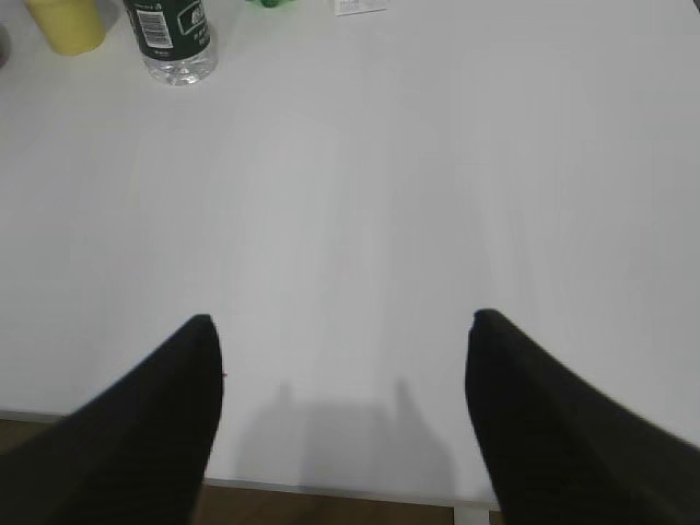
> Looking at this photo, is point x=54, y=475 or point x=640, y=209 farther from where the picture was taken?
point x=640, y=209
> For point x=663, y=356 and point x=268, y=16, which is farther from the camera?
point x=268, y=16
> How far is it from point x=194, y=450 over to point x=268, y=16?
16.9 inches
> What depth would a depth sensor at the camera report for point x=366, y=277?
12.4 inches
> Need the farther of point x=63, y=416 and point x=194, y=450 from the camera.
point x=63, y=416
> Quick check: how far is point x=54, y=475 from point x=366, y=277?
10.0 inches
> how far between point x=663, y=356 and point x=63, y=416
12.3 inches
